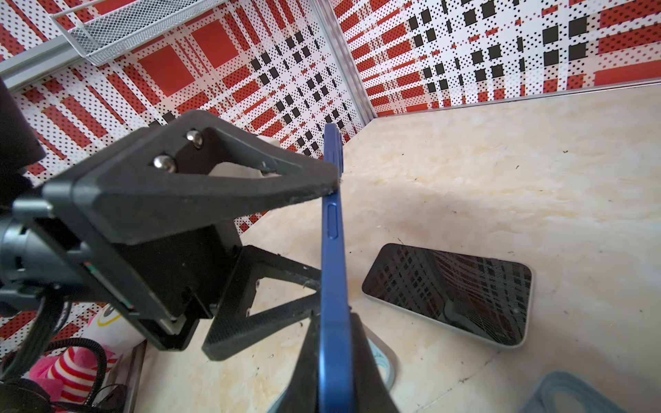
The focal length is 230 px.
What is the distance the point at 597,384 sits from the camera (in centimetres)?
13.7

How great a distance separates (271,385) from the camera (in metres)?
0.236

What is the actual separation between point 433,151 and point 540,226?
21.1 centimetres

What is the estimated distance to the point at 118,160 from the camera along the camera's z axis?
7.4cm

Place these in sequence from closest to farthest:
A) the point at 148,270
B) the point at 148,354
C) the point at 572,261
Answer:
1. the point at 148,270
2. the point at 572,261
3. the point at 148,354

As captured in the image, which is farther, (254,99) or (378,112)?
(378,112)

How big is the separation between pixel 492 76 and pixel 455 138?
17.3 cm

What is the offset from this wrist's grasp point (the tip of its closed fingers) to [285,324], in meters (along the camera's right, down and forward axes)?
(-0.027, 0.016, 0.039)

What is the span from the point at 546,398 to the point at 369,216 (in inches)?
9.80

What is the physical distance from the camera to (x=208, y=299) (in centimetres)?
13.6

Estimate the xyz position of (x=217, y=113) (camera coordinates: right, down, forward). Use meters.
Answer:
(-0.273, -0.193, 0.538)

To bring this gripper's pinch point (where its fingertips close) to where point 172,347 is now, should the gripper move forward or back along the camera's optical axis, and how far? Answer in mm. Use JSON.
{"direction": "forward", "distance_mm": 33}

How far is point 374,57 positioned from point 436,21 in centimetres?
18.1

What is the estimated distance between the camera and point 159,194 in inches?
2.81

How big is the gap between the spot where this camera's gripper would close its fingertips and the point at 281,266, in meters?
0.074

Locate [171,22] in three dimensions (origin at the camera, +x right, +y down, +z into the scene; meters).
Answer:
(-0.306, -0.314, 0.432)

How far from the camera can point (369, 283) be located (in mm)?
260

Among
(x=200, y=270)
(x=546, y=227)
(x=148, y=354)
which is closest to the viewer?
(x=200, y=270)

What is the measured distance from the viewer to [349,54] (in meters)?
0.655

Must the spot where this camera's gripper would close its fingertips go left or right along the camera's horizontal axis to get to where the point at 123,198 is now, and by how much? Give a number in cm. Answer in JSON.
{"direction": "left", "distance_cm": 6.2}

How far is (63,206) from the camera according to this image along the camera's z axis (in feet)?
0.222

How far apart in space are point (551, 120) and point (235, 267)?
426 mm

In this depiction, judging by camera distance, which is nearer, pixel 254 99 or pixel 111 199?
pixel 111 199

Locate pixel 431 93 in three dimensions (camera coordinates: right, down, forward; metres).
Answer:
(0.237, -0.248, 0.570)

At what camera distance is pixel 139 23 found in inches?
16.29

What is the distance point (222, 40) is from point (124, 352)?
59.3 centimetres

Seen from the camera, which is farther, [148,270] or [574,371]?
[574,371]
